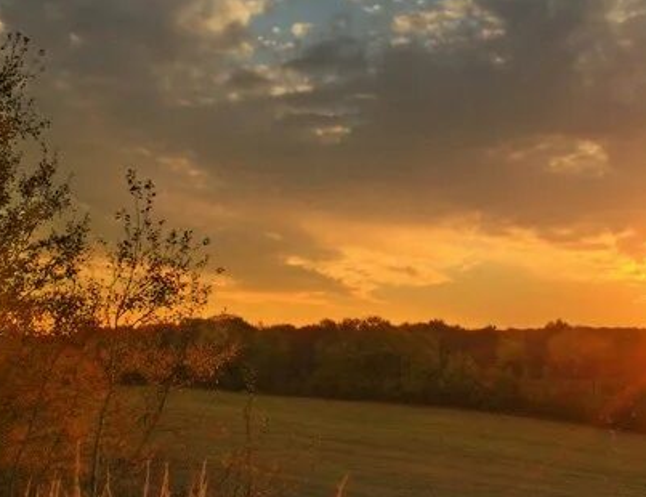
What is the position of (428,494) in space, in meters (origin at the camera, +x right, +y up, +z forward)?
(2.97, -6.90, 32.34)

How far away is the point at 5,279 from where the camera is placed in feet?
58.2

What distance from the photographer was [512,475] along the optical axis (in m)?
42.5

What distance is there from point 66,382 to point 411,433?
3181 cm

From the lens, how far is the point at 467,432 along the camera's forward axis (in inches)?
1964

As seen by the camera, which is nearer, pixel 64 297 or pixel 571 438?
pixel 64 297

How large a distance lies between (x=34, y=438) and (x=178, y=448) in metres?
2.98

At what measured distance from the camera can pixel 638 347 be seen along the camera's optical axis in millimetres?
56416

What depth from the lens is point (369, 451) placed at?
44258 mm

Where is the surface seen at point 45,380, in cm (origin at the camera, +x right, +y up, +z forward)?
(-431, -207, 1836)

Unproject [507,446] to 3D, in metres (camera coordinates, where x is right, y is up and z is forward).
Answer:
(7.64, -8.21, 47.72)

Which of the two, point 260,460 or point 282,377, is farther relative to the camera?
point 282,377

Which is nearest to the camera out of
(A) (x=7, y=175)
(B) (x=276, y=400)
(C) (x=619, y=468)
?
(A) (x=7, y=175)

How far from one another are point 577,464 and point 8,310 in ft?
105

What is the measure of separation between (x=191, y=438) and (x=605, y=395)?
36455mm

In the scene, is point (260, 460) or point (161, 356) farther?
point (260, 460)

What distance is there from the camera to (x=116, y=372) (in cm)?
1908

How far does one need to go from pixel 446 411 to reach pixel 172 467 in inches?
1321

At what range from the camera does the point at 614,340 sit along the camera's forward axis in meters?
57.2

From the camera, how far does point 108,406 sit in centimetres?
1930

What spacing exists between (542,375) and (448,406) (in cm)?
489

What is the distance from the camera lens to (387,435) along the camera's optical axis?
48.1 meters

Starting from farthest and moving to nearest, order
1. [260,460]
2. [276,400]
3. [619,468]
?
1. [276,400]
2. [619,468]
3. [260,460]
